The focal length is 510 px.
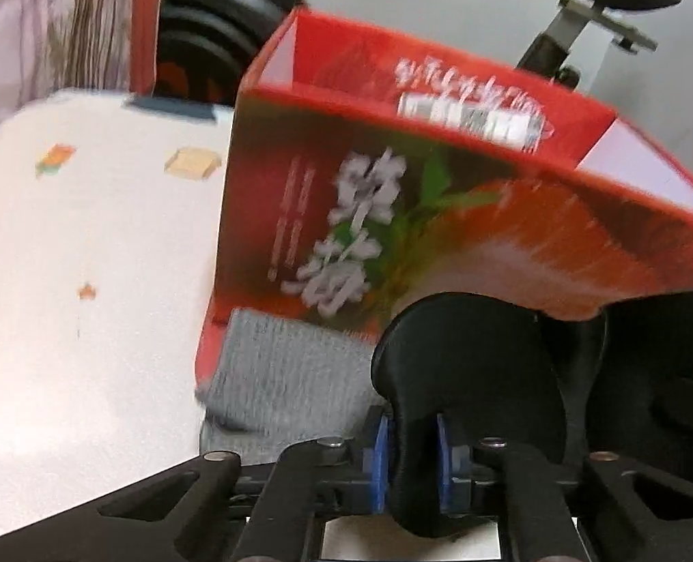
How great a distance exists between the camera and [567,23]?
0.704m

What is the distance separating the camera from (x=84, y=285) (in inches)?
9.60

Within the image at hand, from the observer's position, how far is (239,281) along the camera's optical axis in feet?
0.737

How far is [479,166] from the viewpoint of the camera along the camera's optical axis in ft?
0.626

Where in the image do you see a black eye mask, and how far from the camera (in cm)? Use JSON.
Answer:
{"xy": [474, 378], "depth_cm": 13.8}

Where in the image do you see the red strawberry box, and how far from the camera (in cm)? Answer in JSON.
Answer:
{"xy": [419, 222], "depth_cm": 20.5}

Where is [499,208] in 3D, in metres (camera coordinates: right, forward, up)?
(0.062, 0.202, 0.030)

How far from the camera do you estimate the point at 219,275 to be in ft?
0.733

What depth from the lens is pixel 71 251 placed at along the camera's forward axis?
0.859 ft

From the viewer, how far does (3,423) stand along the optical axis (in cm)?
17.2

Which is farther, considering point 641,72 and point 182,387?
point 641,72

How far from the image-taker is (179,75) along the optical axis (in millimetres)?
772

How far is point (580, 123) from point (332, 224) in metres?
0.292

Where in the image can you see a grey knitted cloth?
(289, 378)

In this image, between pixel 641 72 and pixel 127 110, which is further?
pixel 641 72

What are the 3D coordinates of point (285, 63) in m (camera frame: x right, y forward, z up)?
(-0.041, 0.299, 0.136)

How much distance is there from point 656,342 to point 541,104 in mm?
280

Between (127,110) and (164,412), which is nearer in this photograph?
(164,412)

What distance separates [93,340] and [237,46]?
2.153 ft

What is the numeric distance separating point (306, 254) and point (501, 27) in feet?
3.449
